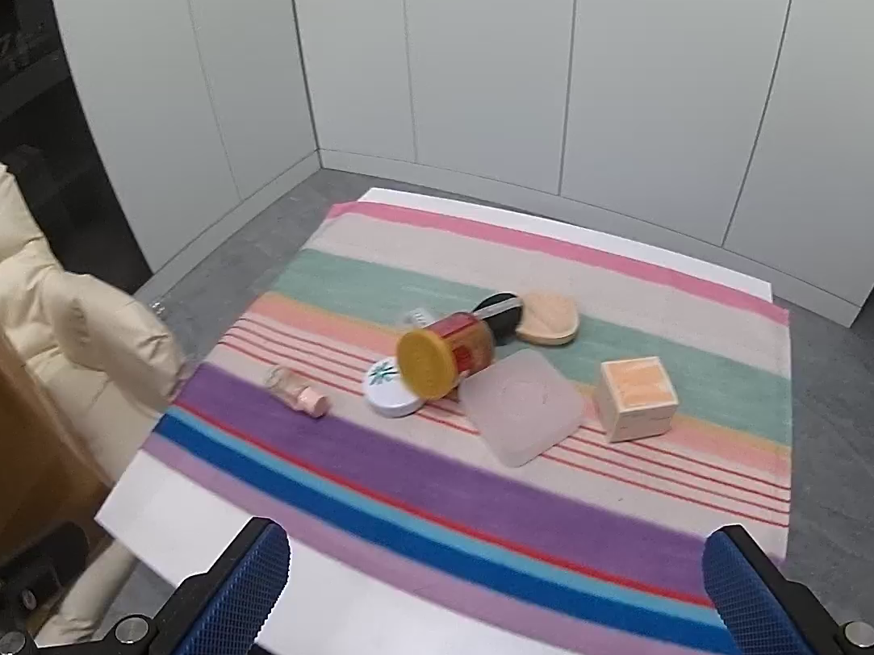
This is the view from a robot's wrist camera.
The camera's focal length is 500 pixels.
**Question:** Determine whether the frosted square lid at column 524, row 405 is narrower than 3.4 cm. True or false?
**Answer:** False.

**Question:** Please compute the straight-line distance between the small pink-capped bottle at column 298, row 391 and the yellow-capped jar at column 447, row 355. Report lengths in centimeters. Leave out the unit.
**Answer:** 14.1

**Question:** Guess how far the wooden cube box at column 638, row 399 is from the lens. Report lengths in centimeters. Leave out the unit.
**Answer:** 36.8

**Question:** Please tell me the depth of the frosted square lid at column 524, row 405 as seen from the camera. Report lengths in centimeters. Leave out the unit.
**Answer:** 39.7

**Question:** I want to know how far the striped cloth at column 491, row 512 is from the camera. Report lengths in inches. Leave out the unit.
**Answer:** 14.1

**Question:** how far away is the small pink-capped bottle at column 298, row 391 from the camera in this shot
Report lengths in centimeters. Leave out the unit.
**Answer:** 40.5

